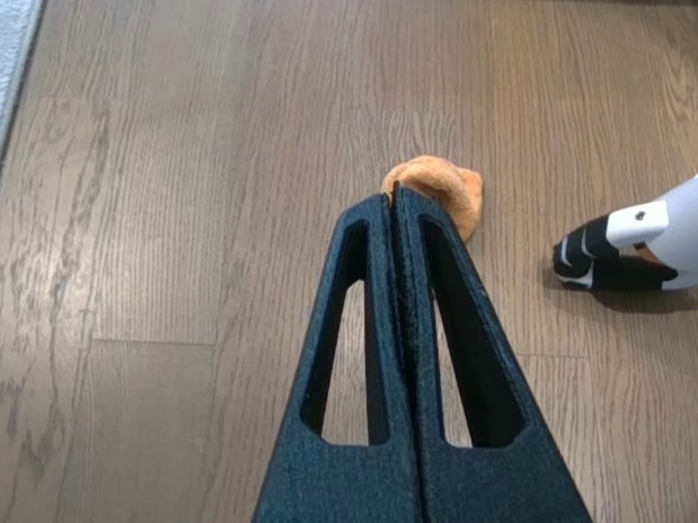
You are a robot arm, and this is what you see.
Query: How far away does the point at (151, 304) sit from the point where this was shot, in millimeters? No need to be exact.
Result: 750 mm
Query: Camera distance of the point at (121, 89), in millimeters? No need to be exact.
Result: 860 mm
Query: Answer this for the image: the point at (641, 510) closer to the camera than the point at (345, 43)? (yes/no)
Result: yes
